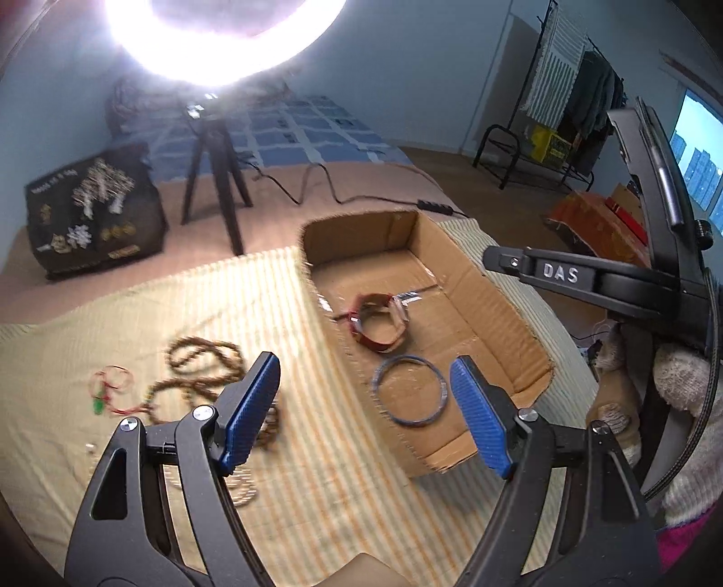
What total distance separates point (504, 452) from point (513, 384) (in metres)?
0.241

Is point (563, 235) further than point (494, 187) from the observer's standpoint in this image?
No

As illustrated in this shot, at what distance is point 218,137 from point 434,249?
11.66 inches

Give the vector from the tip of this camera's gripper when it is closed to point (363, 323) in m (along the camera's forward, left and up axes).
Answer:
(0.152, -0.001, -0.004)

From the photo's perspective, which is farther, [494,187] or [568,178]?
[568,178]

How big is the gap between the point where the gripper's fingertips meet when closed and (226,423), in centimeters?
7.5

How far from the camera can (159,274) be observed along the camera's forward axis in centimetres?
27.9

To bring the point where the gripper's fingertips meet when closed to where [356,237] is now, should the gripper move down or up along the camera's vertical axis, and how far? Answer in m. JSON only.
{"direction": "up", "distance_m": 0.092}

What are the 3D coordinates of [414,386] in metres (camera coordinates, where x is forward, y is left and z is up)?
(0.243, -0.049, -0.093)

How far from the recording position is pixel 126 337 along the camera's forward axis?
8.33 inches

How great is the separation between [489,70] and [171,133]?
199.2 cm

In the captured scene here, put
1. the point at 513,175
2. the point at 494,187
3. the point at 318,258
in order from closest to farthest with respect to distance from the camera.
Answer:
the point at 318,258 → the point at 494,187 → the point at 513,175

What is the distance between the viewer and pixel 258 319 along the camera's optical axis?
266 millimetres

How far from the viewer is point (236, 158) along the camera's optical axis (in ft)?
1.062

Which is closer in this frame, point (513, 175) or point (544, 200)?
point (544, 200)

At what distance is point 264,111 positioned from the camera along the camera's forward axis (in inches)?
34.01

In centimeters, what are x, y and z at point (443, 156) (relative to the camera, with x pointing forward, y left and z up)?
(177.8, -58.0, 91.8)

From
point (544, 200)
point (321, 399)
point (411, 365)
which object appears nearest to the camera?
point (321, 399)

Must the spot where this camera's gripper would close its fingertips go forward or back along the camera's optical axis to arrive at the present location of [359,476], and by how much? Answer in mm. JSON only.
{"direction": "forward", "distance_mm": 54}

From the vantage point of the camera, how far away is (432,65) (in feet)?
4.311

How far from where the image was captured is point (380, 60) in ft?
4.027

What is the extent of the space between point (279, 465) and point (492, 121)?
7.850ft

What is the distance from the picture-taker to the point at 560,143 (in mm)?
1518

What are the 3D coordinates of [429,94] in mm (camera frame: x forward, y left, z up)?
(1484, -444, 1256)

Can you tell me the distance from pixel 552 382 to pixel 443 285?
7.71 inches

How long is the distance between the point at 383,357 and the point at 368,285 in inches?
3.56

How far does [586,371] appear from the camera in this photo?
0.300 m
